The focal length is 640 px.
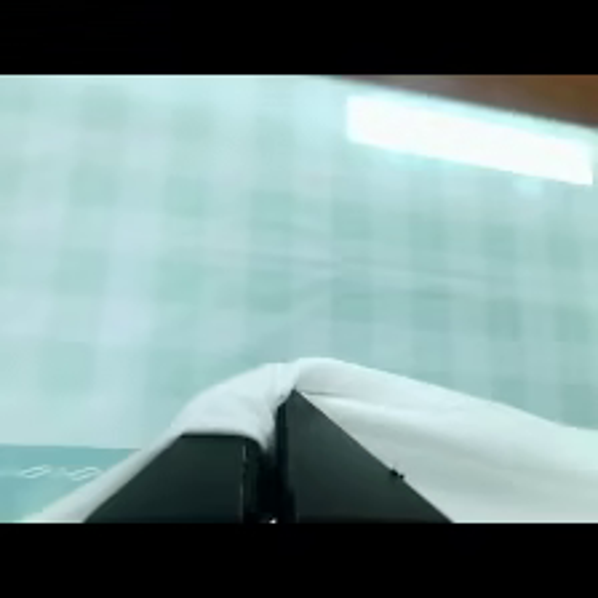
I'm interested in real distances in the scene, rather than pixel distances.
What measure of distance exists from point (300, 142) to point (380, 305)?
171mm

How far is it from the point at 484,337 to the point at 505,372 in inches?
1.45

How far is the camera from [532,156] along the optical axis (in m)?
0.668

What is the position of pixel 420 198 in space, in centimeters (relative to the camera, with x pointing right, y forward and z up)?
(13.7, 62.2, 10.7)

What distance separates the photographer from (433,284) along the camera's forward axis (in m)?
0.600

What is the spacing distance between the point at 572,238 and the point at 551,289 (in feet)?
0.213

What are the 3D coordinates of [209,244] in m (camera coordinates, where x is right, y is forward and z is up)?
(-0.060, 0.555, 0.056)

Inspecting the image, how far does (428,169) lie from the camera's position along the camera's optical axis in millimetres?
634

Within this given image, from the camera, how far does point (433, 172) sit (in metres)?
0.635

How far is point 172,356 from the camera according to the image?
0.517m

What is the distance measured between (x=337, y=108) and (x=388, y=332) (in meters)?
0.226

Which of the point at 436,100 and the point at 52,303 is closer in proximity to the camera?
the point at 52,303

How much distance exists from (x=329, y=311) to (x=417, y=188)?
0.529ft

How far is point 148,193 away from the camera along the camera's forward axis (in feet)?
1.824

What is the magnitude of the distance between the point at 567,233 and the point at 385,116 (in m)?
0.221

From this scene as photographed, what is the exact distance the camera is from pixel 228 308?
54.1 centimetres

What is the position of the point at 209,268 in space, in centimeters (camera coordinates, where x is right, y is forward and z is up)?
(-5.9, 54.8, 3.5)

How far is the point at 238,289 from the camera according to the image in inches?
21.61

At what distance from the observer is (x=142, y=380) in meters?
0.505
